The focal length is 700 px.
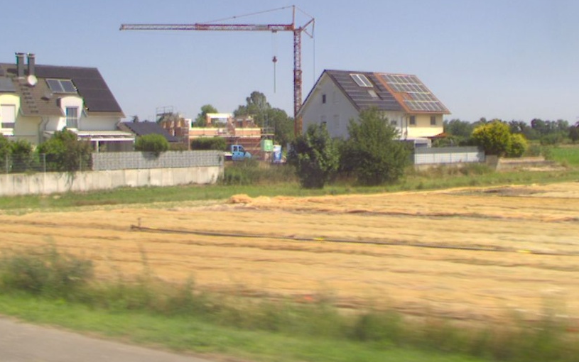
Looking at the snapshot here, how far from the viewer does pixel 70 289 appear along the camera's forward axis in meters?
9.55

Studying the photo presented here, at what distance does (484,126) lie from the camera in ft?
247

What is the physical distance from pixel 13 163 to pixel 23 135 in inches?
470

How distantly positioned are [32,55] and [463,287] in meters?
57.6

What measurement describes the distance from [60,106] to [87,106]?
8.07 ft

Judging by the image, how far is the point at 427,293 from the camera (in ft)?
35.7

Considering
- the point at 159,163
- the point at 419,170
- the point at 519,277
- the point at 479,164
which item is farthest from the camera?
the point at 479,164

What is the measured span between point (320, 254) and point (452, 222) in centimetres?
1108

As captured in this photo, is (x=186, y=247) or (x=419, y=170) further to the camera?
(x=419, y=170)

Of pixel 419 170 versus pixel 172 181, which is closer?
pixel 172 181

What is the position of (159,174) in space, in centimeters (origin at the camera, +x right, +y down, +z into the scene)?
(-991, -47, 5267)

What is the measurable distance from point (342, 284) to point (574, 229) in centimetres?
1429

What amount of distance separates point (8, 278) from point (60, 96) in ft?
177

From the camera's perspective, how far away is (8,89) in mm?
58936

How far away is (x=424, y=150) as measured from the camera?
70.4 metres

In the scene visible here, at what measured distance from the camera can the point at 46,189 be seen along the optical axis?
47.6 m

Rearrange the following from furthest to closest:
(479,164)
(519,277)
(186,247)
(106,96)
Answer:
1. (479,164)
2. (106,96)
3. (186,247)
4. (519,277)

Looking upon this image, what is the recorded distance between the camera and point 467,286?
12.2 meters

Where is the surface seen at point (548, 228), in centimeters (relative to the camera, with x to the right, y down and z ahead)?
(851, 151, 2343)

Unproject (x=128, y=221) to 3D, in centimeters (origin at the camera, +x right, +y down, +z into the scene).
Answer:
(-635, 155, 2728)

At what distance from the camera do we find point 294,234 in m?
21.5

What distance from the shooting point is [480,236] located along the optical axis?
71.2 feet

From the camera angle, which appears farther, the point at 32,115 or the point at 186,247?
the point at 32,115
